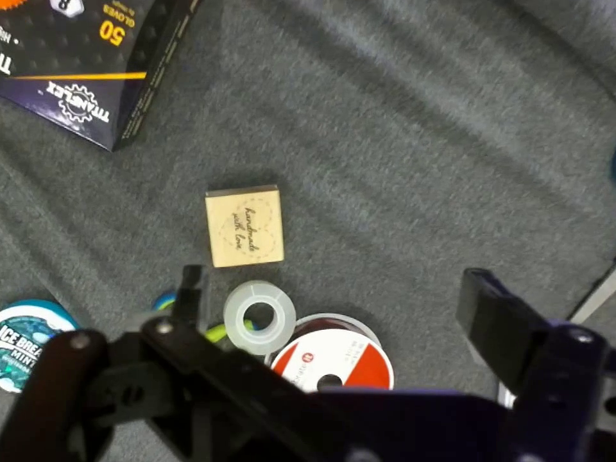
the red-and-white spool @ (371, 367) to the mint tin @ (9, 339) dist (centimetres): 27.1
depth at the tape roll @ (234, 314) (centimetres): 34.0
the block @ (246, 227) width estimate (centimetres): 5.1
